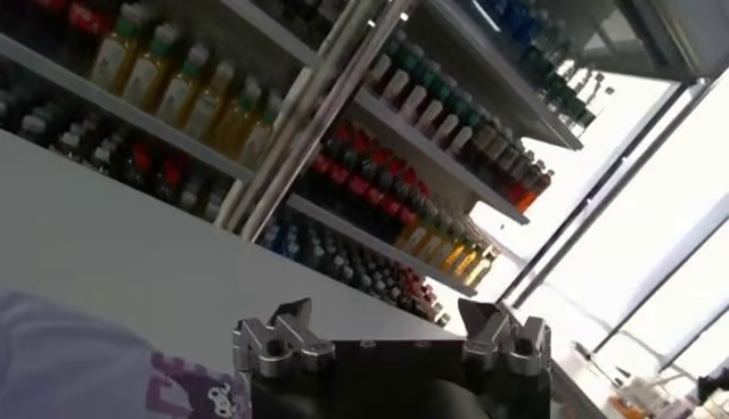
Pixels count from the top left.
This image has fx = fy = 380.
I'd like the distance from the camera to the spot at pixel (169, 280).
14.8in, roughly.
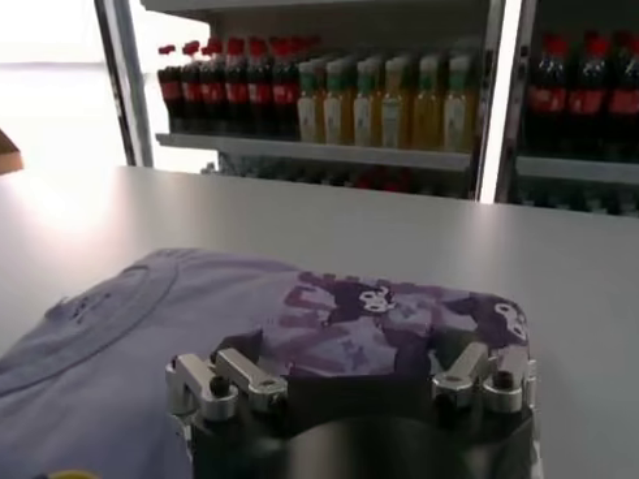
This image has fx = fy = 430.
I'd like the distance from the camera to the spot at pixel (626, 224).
16.5in, roughly.
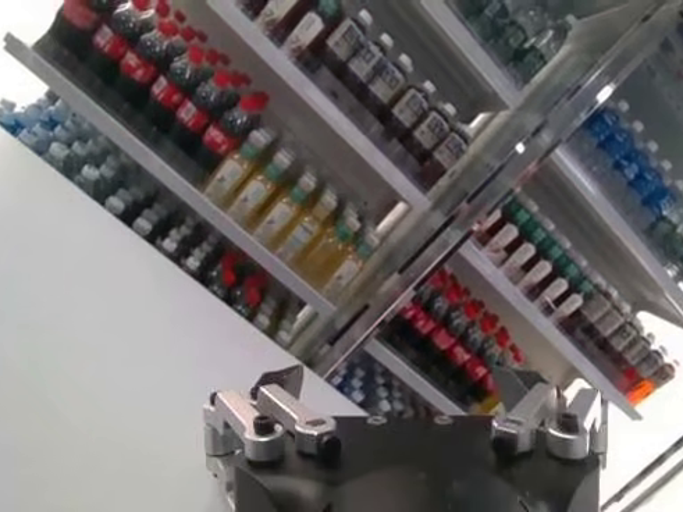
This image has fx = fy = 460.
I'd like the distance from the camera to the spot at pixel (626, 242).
47.7in, roughly.
